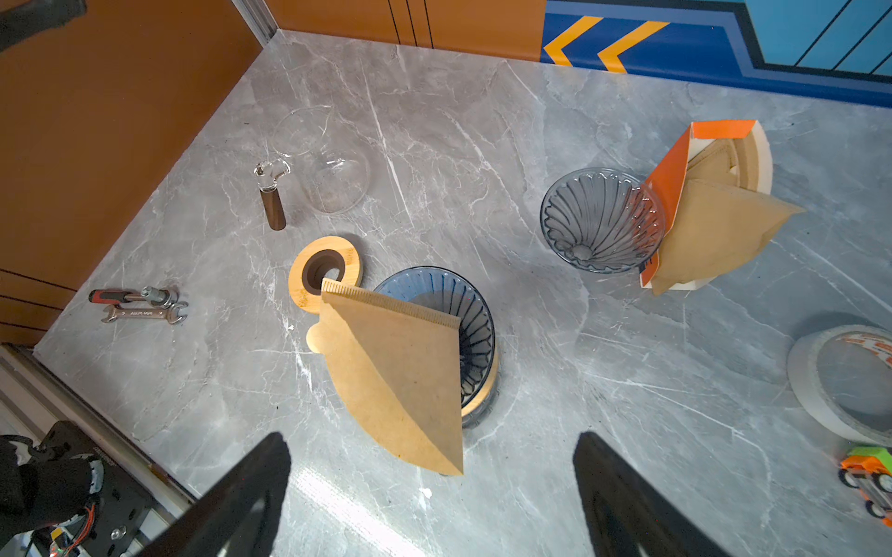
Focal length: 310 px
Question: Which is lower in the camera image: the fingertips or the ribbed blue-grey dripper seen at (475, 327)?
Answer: The fingertips

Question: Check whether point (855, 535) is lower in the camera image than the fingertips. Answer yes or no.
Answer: Yes

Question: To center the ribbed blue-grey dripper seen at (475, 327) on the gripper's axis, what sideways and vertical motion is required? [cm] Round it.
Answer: Right by 3 cm / down by 4 cm

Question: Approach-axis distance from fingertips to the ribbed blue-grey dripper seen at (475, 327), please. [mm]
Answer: 115 mm

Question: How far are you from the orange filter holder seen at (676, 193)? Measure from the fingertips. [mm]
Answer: 313 mm

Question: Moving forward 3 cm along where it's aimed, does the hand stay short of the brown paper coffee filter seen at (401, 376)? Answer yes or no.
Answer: Yes

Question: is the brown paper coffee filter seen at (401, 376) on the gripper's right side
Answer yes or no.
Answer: No

